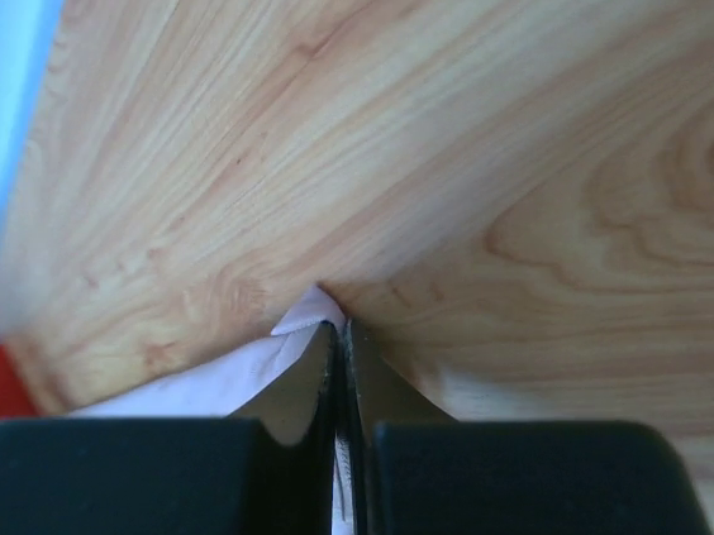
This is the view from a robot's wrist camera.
spatial distance the spot at pixel (23, 371) to the spot at pixel (272, 210) (cm): 63
depth of the spot at pixel (272, 210) (cm): 16
depth to the spot at pixel (700, 10) (cm): 7
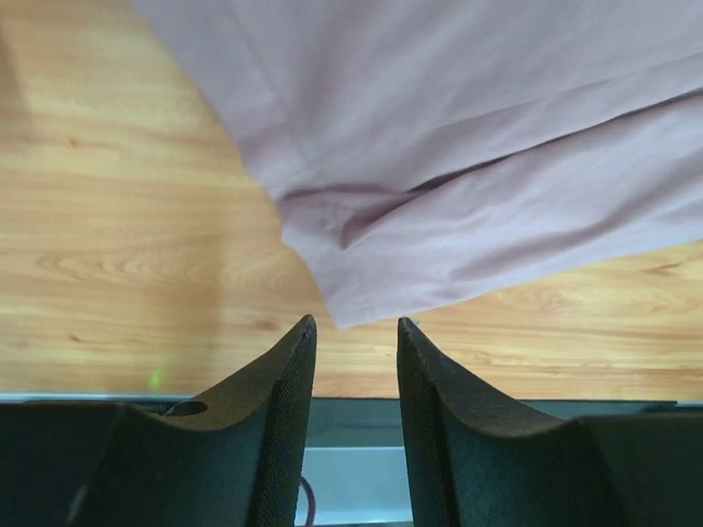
spatial distance the spot at pixel (165, 339) to the spot at pixel (386, 161) (cm): 21
depth of the spot at pixel (81, 351) (cm): 31
depth to the spot at pixel (95, 177) (cm): 19
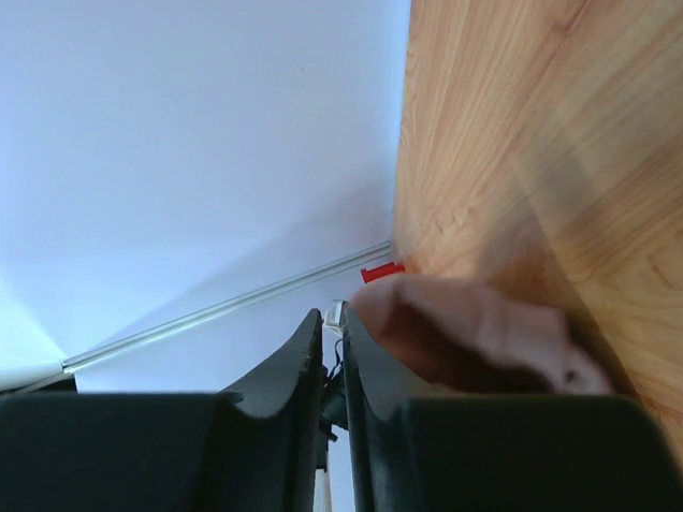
spatial distance the spot at pixel (522, 169) to the spot at pixel (299, 320) (cm): 98
depth of the spot at pixel (460, 18) (cm): 16
depth to the spot at pixel (535, 152) (cm): 14
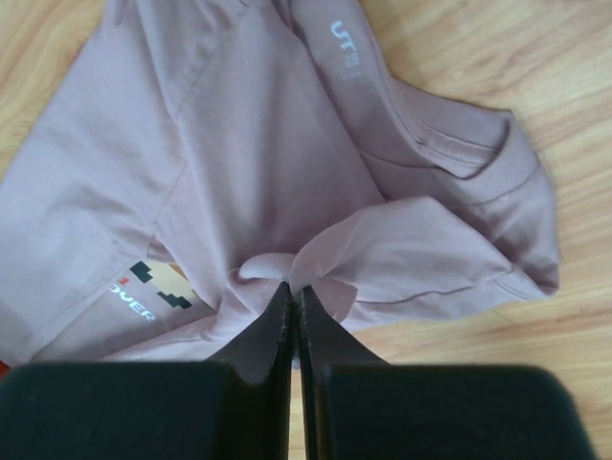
spatial distance the spot at pixel (281, 295) to the spot at pixel (432, 34) (cm): 14
depth of the spot at pixel (439, 232) (cm): 21
depth to the spot at pixel (281, 295) (cm): 12
